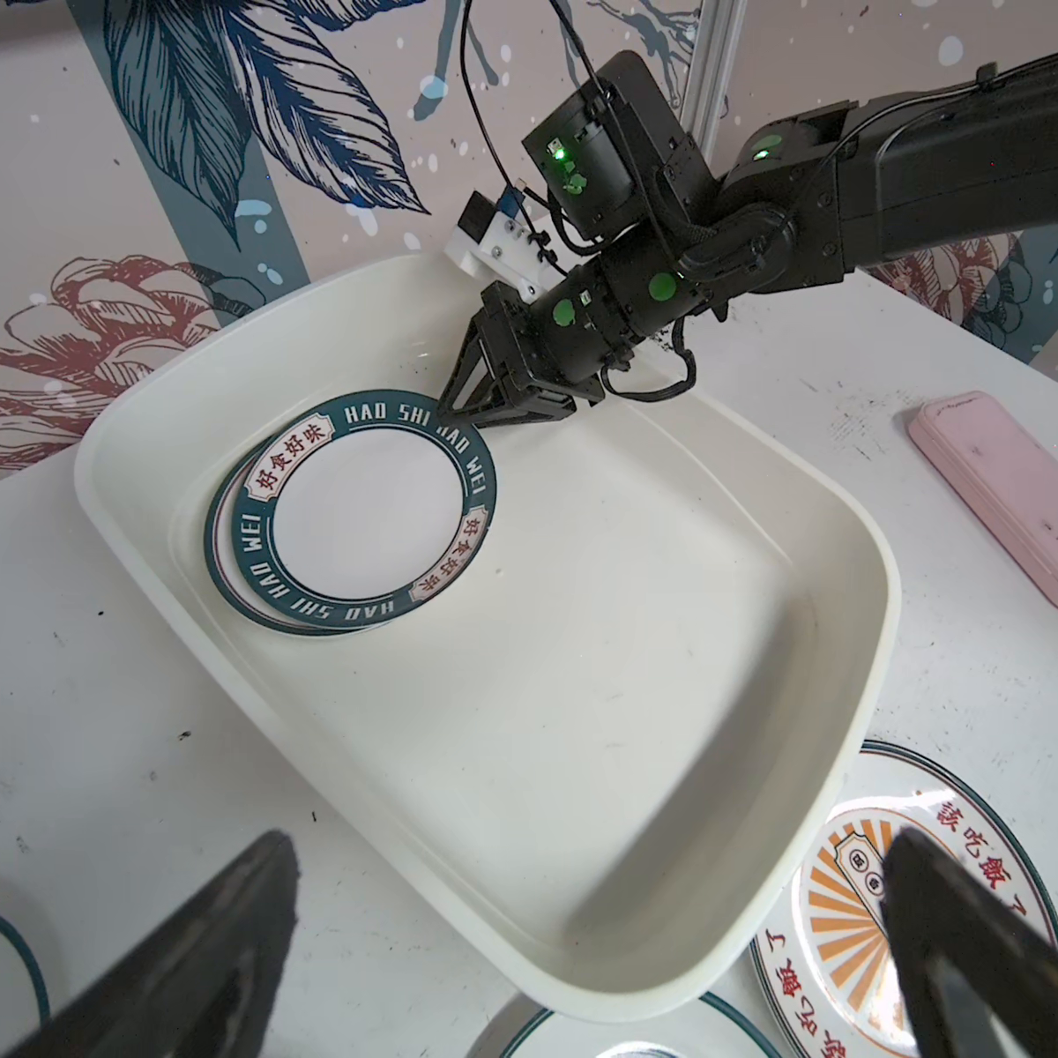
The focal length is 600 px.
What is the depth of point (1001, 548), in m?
0.497
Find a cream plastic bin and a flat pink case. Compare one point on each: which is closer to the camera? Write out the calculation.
Cream plastic bin: pixel (643, 1003), depth ≈ 23.5 cm
Flat pink case: pixel (1029, 499), depth ≈ 49.4 cm
Comparison: 23.5 < 49.4
Answer: cream plastic bin
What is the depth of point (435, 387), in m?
0.528
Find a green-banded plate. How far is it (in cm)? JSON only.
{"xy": [354, 512], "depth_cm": 43.9}
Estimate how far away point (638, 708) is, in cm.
38.9
